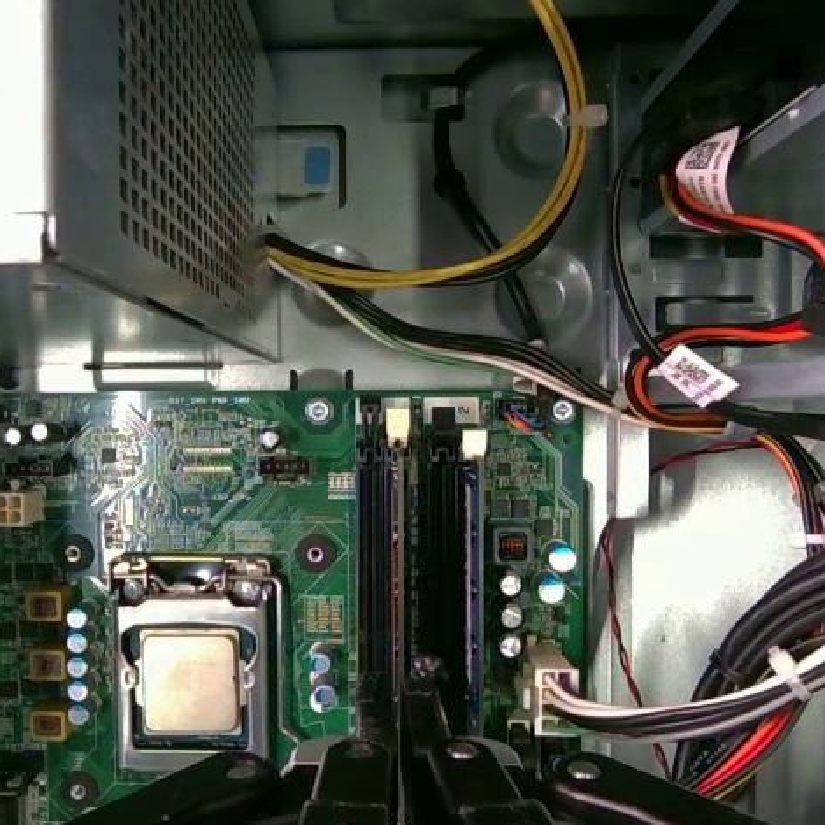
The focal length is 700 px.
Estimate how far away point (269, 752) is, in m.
0.211
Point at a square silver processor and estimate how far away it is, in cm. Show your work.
Pixel: (190, 683)
Edges: (188, 629), (188, 734)
Apparent span = 734 - 629 = 105 px
Real span ≈ 3.2 cm
Depth = focal length * real span / apparent span = 700 * 3.2 / 105 = 21.3 cm
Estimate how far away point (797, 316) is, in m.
0.141
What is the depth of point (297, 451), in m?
0.211
